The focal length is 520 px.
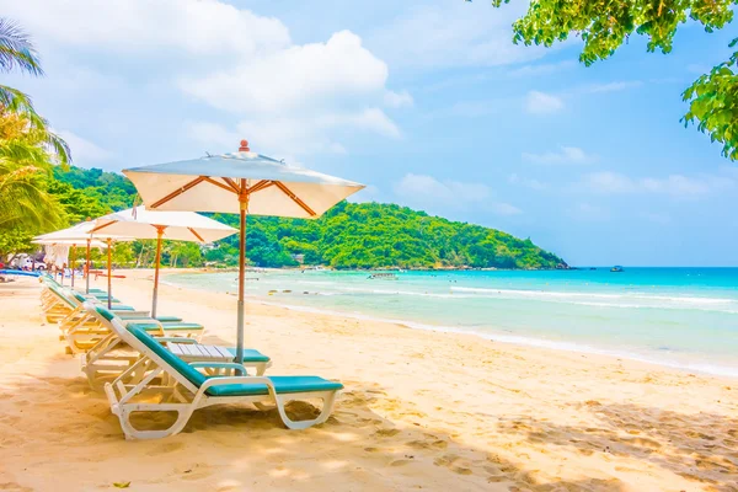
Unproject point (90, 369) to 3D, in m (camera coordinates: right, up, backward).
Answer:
(-2.41, -1.07, -4.51)

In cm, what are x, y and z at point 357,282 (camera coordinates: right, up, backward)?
(-118, -367, -5278)

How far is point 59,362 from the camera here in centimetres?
582

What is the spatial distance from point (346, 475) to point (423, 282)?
52260 mm

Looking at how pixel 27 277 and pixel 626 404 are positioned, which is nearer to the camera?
pixel 626 404

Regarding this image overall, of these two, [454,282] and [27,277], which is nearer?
[27,277]

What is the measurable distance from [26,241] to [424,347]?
23.4 meters

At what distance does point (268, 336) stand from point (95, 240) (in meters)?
6.45

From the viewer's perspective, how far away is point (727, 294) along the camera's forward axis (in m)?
39.0

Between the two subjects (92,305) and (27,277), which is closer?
(92,305)

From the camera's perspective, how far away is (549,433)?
4.09m

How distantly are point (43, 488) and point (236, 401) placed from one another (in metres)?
1.18

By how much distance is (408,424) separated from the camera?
13.1 feet

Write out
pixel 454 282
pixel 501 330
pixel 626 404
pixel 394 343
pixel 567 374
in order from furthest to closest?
pixel 454 282, pixel 501 330, pixel 394 343, pixel 567 374, pixel 626 404

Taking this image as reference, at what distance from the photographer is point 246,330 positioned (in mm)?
10578

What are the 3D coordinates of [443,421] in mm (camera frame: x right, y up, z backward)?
(600, -1413, -4203)

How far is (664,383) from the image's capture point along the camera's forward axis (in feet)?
24.1

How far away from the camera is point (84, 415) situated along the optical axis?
12.5 feet

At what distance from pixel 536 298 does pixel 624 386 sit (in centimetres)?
2587

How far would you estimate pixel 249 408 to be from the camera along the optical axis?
4148mm

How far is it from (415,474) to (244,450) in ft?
3.46

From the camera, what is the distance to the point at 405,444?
352cm

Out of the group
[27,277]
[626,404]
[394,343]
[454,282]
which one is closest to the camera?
[626,404]
